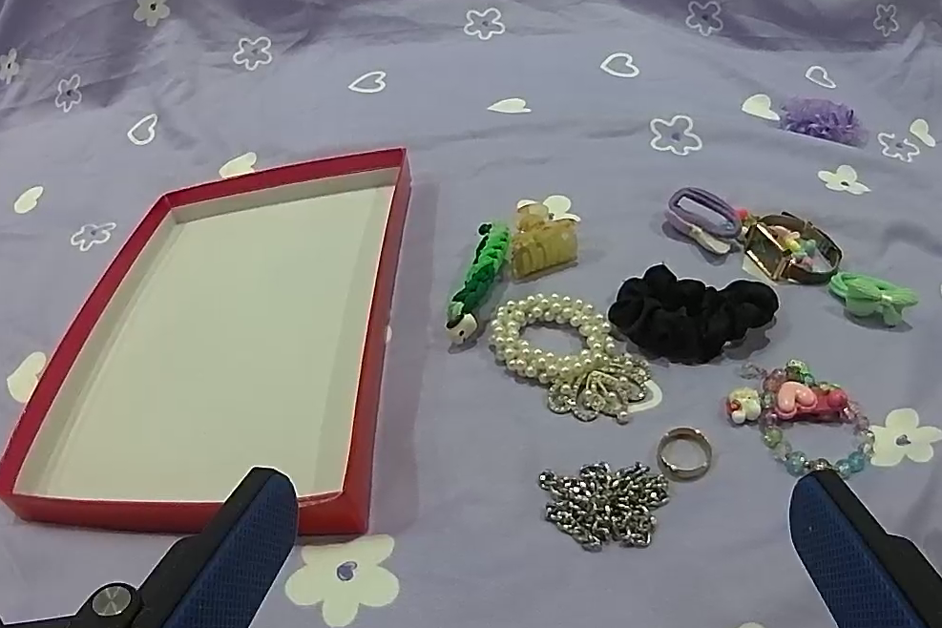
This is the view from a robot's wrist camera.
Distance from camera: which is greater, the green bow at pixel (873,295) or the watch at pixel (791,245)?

The watch

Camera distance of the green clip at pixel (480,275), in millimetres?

~306 mm

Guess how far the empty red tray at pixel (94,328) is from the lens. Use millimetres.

~301 mm

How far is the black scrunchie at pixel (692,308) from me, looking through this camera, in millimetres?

~308 mm

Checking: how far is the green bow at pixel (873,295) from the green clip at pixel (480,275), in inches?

~8.7 in

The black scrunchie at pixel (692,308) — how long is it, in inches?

~3.2 in

